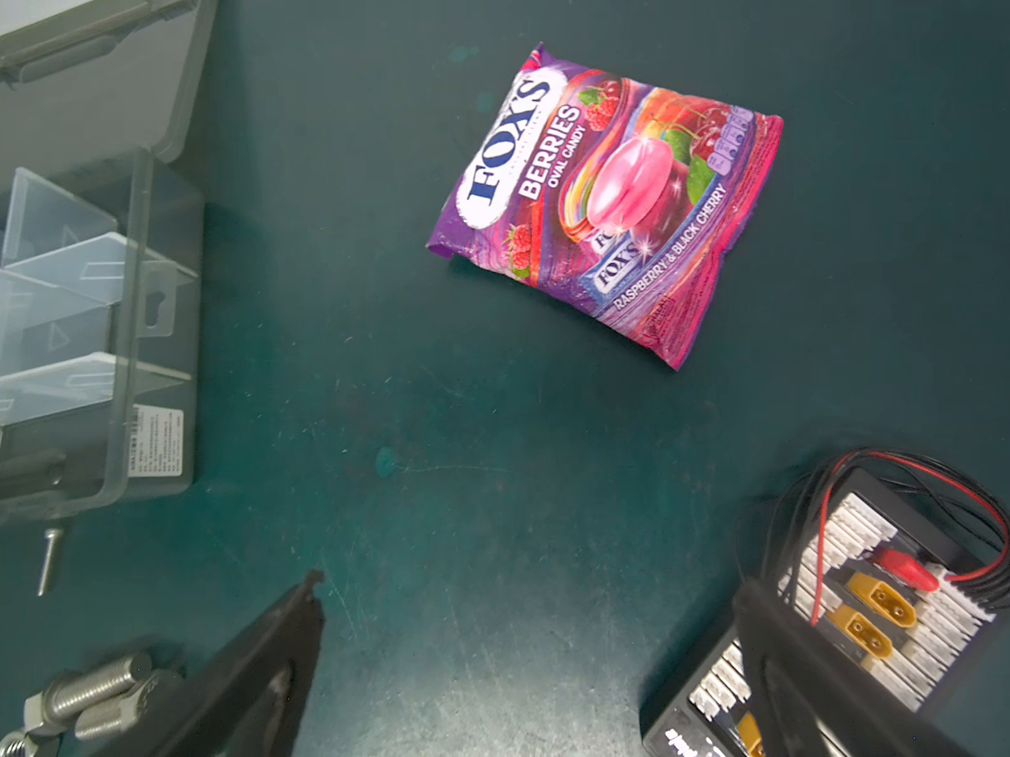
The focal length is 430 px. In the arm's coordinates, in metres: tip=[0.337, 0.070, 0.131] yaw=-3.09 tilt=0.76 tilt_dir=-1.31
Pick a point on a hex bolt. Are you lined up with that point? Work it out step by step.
Hex bolt: pixel (50, 708)
Where the gripper would land if lowered straight down: (570, 548)
Error right in the picture ≈ -0.268 m
Error up in the picture ≈ -0.073 m
Picture right, in the arm's axes = (cos(yaw), sin(yaw)) = (cos(-3.09), sin(-3.09)) = (-0.999, -0.052)
Picture up, in the arm's axes = (-sin(yaw), cos(yaw)) = (0.052, -0.999)
Move = error right · picture right + error up · picture up = -0.268 · (-0.999, -0.052) + (-0.073) · (0.052, -0.999) = (0.264, 0.087) m
New position = tip + move = (0.337, 0.070) + (0.264, 0.087) = (0.601, 0.157) m
Length of the move = √(0.264² + 0.087²) = 0.278 m
Lined up (within 0.02 m)? 0.278 ≥ 0.02, so no
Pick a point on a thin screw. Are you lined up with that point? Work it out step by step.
Thin screw: pixel (55, 534)
Where the gripper would land if lowered straight down: (570, 548)
Error right in the picture ≈ -0.307 m
Error up in the picture ≈ 0.004 m
Picture right, in the arm's axes = (cos(yaw), sin(yaw)) = (cos(-3.09), sin(-3.09)) = (-0.999, -0.052)
Picture up, in the arm's axes = (-sin(yaw), cos(yaw)) = (0.052, -0.999)
Move = error right · picture right + error up · picture up = -0.307 · (-0.999, -0.052) + 0.004 · (0.052, -0.999) = (0.307, 0.012) m
New position = tip + move = (0.337, 0.070) + (0.307, 0.012) = (0.644, 0.082) m
Length of the move = √(0.307² + 0.012²) = 0.307 m
Lined up (within 0.02 m)? 0.307 ≥ 0.02, so no
